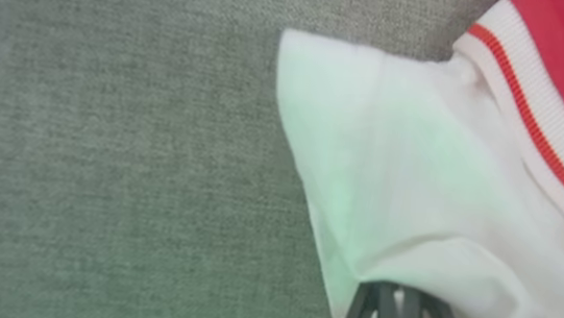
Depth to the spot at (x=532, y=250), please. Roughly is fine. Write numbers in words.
eighty-nine millimetres
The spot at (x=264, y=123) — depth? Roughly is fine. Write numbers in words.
one hundred twenty-three millimetres
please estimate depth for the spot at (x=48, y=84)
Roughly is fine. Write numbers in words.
one hundred twenty-two millimetres
